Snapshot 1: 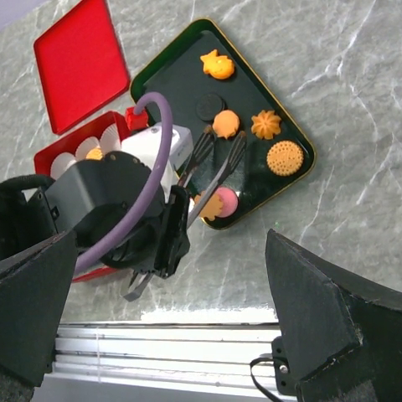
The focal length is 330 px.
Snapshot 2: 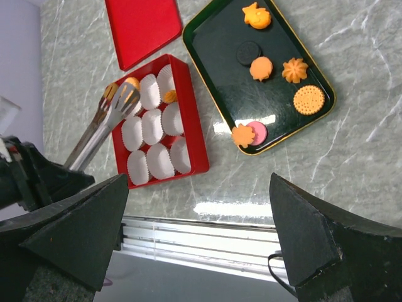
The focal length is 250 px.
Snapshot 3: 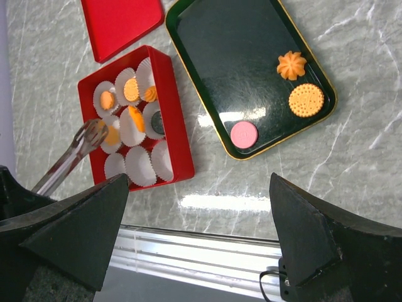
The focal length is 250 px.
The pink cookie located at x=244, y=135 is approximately 4.6 centimeters in width.
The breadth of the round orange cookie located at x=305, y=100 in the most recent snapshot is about 4.8 centimeters.
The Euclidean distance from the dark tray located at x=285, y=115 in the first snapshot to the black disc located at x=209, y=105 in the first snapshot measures 12.3 centimeters.
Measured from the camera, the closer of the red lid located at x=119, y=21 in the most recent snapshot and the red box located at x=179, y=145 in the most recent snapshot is the red box.
